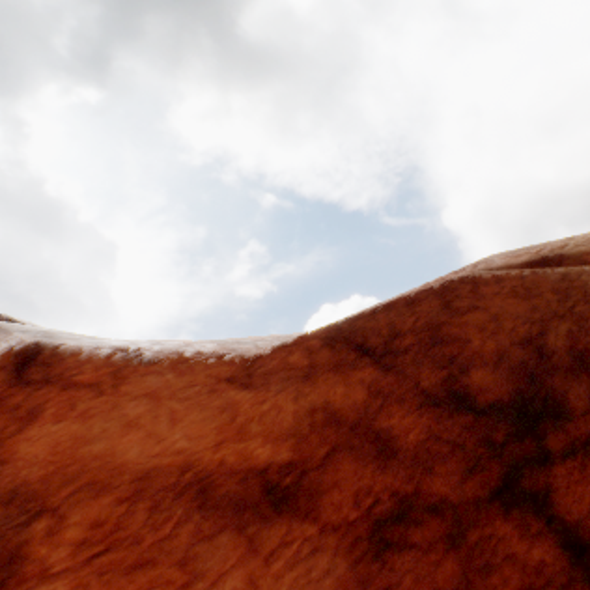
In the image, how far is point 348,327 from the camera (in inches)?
150

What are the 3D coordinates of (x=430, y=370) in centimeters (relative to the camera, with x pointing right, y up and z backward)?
(80, -45, -341)

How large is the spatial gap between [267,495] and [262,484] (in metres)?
0.07

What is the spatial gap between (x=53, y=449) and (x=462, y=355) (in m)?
2.23

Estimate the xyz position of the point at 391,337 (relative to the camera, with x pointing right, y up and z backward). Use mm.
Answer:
(602, -263, -3585)

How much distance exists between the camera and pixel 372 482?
9.96 feet

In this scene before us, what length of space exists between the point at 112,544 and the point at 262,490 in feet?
2.25

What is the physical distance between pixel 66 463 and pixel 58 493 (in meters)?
0.19

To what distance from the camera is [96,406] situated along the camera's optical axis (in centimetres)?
351

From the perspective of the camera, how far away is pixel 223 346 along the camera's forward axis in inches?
166

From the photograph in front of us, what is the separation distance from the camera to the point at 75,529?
280cm

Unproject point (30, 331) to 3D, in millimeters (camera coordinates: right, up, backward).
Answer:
(-1846, -270, -4579)

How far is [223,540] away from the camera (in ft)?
9.20

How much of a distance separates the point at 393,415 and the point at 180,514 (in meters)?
1.20

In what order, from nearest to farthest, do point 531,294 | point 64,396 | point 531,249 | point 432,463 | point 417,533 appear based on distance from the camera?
1. point 417,533
2. point 432,463
3. point 531,294
4. point 64,396
5. point 531,249

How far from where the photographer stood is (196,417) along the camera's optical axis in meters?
3.41

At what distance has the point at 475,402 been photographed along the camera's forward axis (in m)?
3.15

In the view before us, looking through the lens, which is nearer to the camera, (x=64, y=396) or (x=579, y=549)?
(x=579, y=549)

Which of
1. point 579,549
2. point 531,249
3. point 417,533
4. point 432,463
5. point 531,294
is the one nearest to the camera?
point 579,549

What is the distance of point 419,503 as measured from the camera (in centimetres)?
291

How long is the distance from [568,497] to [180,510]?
1.77m

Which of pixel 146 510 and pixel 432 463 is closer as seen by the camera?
pixel 146 510

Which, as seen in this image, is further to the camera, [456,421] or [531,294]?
[531,294]
